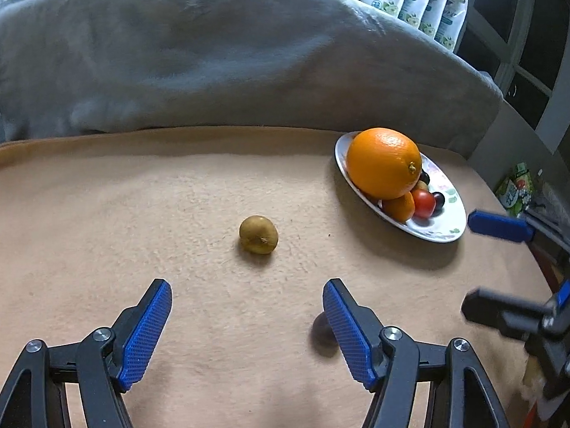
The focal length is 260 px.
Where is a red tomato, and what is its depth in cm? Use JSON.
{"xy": [424, 202], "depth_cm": 22.5}
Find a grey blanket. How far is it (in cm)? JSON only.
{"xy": [103, 51], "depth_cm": 17.6}
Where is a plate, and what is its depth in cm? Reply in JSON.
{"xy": [445, 226], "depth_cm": 21.7}
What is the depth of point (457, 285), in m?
0.187
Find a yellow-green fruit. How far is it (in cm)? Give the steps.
Pixel: (258, 234)
Endpoints: (239, 234), (277, 234)
Span in the image = 277 - 239 = 38 px
Physical span ≈ 2.7 cm
Distance = focal length × physical span / span in the image = 260 × 2.7 / 38 = 18.5 cm
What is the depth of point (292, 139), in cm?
28.0
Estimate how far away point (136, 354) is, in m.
0.071
